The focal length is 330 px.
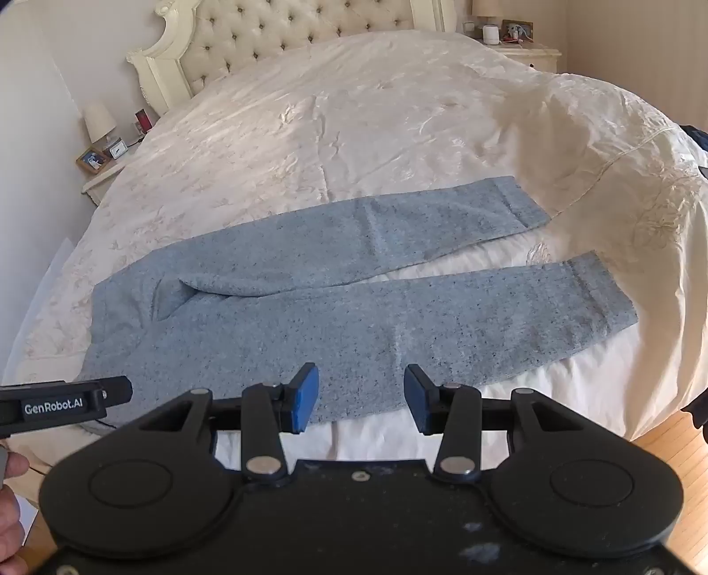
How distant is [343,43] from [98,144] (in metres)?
1.65

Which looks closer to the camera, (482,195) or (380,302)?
(380,302)

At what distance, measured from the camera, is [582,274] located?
377 mm

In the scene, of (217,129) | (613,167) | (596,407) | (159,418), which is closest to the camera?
(159,418)

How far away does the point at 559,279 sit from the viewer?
391 mm

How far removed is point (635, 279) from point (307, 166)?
2.222 ft

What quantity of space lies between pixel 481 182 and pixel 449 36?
1364 mm

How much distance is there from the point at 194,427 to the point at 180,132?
1.56 meters

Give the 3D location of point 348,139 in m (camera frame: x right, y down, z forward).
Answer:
(-0.030, -0.361, 0.757)

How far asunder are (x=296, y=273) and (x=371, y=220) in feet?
0.50

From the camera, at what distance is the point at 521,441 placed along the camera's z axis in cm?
6.3

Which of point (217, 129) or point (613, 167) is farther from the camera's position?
point (217, 129)

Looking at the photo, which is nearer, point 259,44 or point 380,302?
point 380,302

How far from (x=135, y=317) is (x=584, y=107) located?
97.4 cm

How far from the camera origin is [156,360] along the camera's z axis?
16.90 inches

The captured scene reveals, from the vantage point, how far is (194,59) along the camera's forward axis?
4.722 ft

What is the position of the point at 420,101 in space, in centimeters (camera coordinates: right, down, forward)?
(17.5, -53.0, 83.2)

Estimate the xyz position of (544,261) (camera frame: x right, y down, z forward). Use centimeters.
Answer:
(27.3, -3.3, 42.6)

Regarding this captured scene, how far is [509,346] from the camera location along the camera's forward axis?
351 millimetres

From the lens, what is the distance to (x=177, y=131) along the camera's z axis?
1215 millimetres

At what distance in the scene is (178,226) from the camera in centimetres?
65.9

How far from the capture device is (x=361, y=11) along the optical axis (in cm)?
145.2

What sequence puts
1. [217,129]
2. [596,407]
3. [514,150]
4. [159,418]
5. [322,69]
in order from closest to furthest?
[159,418], [596,407], [514,150], [217,129], [322,69]
